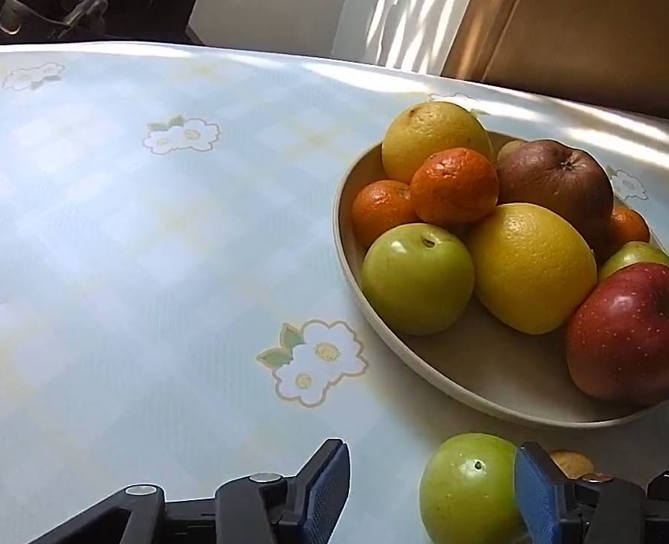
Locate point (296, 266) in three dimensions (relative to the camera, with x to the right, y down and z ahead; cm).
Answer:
(-1.8, -0.3, 26.7)

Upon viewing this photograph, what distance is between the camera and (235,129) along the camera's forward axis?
1.080 feet

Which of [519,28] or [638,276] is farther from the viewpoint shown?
[519,28]

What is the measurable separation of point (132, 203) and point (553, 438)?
0.764 feet

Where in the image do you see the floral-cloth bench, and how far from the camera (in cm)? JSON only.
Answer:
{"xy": [63, 261], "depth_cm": 24.4}

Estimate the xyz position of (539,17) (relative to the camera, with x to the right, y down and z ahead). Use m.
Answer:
(0.167, -0.225, 0.431)

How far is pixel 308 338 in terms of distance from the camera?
0.796 feet

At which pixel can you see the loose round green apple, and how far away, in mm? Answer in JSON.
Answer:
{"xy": [473, 500], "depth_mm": 167}

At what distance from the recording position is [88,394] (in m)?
0.206

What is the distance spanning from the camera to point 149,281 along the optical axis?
24.7 centimetres

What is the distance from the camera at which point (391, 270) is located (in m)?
0.224

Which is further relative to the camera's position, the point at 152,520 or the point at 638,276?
the point at 638,276

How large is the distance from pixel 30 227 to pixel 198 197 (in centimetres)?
9.0

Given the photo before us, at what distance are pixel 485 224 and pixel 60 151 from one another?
236 mm

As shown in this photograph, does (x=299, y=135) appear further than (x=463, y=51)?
No

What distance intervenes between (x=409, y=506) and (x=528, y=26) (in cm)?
41.0

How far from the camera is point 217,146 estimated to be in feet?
1.038

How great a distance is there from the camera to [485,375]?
0.240 meters

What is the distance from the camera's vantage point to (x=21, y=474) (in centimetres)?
17.9
